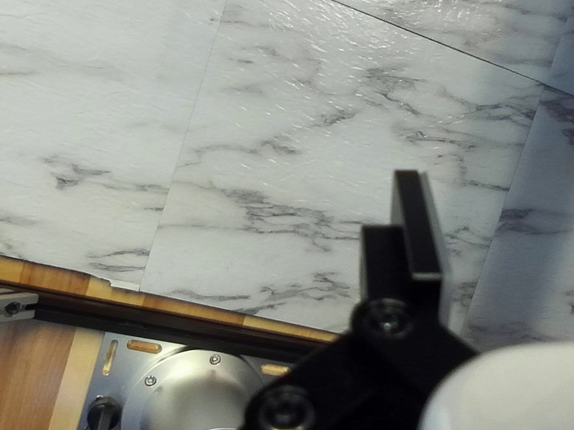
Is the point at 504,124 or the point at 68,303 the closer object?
the point at 68,303

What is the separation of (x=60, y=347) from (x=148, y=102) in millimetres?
212

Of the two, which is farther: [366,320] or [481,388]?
[366,320]

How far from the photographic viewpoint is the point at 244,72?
0.55 meters

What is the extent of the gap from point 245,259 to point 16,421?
22.5 centimetres

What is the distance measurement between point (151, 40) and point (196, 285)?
8.01 inches

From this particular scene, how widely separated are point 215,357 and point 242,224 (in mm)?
114

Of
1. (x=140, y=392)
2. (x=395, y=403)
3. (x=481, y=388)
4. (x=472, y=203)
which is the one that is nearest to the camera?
(x=481, y=388)

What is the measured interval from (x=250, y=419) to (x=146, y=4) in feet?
1.57

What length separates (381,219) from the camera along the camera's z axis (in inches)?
24.13

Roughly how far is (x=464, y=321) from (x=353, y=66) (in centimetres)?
27.1

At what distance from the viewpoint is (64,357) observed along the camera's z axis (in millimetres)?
573

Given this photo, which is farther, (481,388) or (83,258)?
(83,258)

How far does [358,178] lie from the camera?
23.57 inches

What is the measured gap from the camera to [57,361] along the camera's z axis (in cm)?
57.2

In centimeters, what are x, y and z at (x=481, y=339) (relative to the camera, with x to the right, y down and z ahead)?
(19.3, 12.3, 66.8)

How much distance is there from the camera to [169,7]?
52.8 centimetres

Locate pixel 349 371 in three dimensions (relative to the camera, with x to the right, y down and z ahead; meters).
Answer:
(0.010, 0.024, 0.104)

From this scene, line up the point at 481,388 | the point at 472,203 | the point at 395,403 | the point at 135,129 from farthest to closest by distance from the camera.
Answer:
1. the point at 472,203
2. the point at 135,129
3. the point at 395,403
4. the point at 481,388

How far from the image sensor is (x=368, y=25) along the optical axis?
57.1 cm

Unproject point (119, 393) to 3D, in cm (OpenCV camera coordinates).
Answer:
(-13.9, 14.9, 58.7)

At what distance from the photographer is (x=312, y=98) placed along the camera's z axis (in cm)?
57.3

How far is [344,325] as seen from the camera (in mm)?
626
